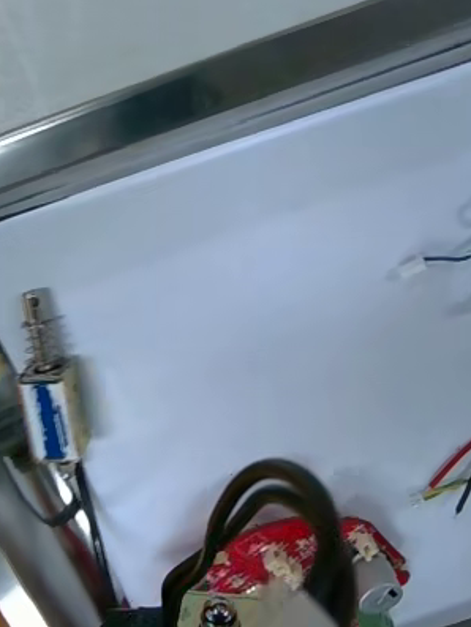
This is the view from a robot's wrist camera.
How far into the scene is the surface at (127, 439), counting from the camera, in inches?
8.0
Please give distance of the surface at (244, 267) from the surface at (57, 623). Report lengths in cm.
13.0
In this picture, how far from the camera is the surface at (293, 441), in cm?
21.1
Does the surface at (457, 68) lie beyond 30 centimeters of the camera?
No.
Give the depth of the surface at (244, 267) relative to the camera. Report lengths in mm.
188
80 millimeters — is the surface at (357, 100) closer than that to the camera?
No.
